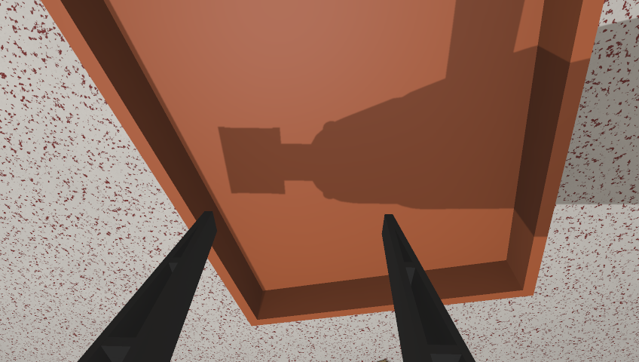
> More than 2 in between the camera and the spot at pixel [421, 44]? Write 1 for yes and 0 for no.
1
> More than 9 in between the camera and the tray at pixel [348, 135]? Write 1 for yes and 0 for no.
0
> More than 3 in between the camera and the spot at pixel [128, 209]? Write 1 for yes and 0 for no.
1
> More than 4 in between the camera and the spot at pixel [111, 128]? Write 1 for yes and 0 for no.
1
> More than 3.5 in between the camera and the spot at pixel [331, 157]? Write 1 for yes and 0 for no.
1
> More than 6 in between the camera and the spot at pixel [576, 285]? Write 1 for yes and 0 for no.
1
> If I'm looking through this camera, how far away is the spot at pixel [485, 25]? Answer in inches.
The spot at pixel [485, 25] sits about 4.4 in away.
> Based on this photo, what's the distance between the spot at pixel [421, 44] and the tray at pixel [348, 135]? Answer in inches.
Approximately 1.7 in.
